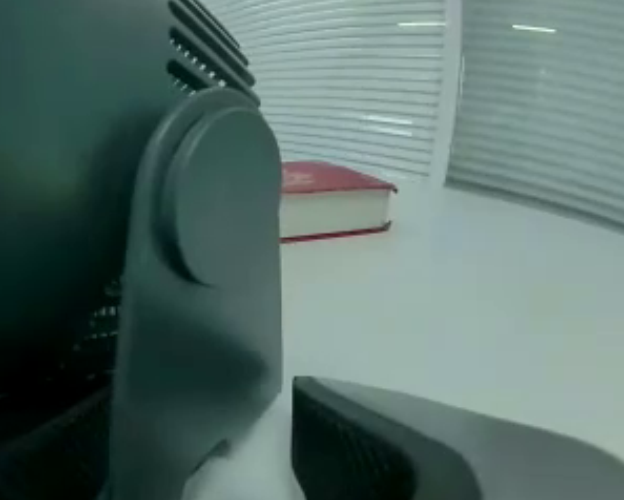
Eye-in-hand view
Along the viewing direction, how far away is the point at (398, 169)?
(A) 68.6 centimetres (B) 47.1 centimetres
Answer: A
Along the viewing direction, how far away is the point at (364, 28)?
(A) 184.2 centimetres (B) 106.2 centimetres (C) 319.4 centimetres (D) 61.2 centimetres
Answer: D
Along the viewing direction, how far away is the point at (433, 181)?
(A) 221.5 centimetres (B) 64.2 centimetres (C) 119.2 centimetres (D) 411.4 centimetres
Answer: B
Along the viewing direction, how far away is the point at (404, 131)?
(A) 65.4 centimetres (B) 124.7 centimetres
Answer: A
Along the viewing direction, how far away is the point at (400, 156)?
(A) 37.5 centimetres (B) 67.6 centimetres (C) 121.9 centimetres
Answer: B
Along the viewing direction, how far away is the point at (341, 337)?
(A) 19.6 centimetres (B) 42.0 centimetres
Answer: A
